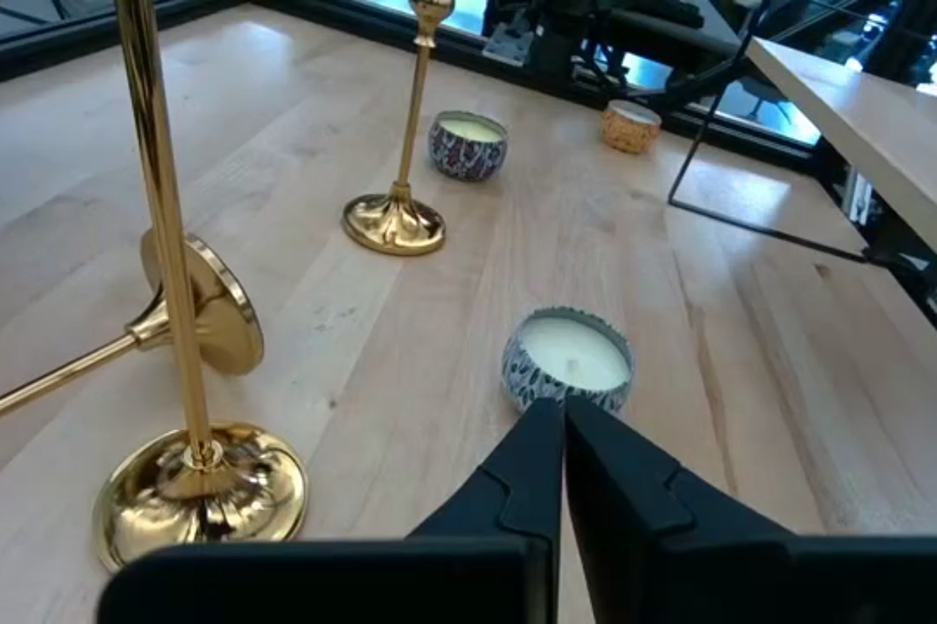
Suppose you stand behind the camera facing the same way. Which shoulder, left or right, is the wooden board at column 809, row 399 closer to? Right.
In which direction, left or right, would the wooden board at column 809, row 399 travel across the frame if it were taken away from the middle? Right.
